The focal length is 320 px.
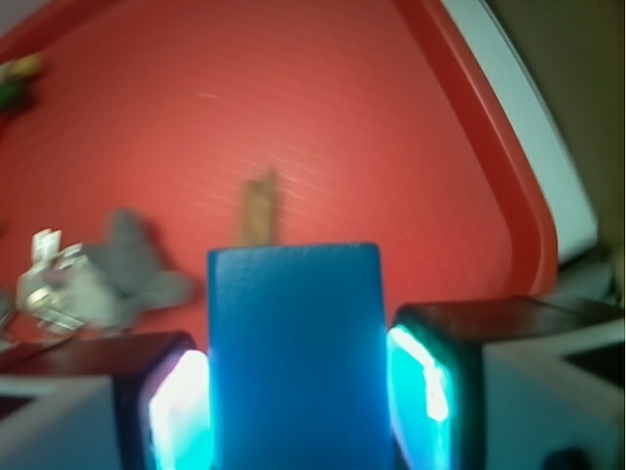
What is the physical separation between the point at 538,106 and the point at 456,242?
3.86 inches

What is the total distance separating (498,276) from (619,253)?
3.21 inches

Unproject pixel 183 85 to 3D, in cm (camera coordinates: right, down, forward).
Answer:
(-6.8, -9.1, 18.8)

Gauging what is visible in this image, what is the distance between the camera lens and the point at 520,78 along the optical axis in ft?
0.60

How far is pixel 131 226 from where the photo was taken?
6.66 inches

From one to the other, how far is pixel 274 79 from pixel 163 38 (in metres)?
0.07

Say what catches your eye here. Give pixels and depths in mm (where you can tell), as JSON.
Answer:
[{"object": "grey plush", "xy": [122, 269]}, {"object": "brown scrap", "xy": [259, 211], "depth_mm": 184}, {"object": "block", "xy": [294, 353]}, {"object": "tray", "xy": [391, 146], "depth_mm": 184}]

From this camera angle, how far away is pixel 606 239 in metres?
0.18

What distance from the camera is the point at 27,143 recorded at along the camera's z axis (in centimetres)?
19.0

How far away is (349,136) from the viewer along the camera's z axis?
0.605 feet

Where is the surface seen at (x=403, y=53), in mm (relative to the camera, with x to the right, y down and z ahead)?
(63, -110, 184)

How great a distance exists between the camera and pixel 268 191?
0.18 m

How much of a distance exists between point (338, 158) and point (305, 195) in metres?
0.03

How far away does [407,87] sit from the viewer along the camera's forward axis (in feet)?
0.60

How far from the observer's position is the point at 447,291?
18.1 centimetres
